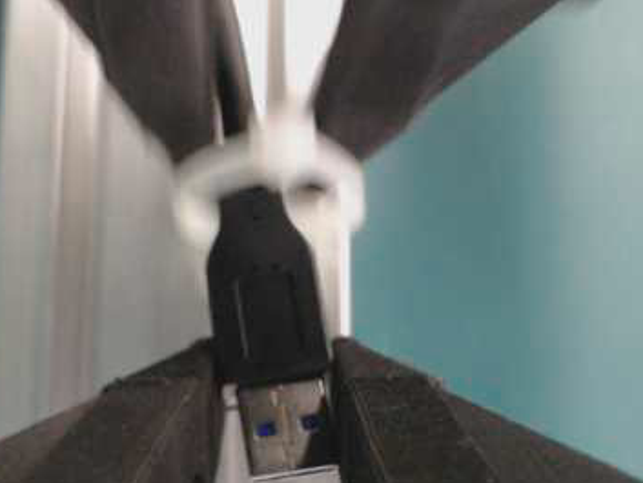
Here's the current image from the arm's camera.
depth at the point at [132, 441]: 10 centimeters
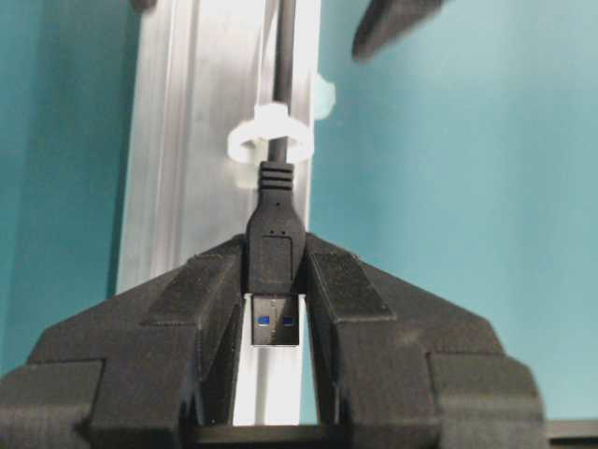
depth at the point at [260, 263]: 15 centimeters
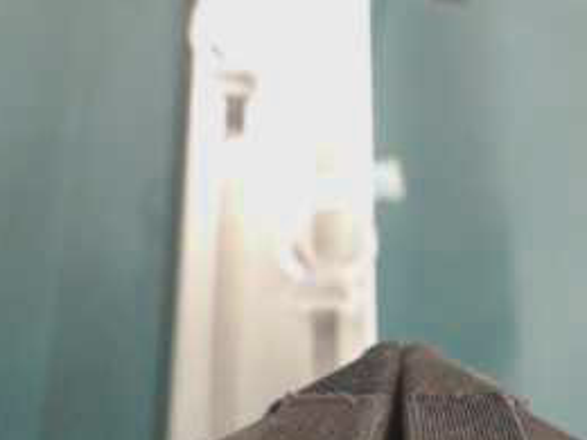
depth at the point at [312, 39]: 52 centimeters
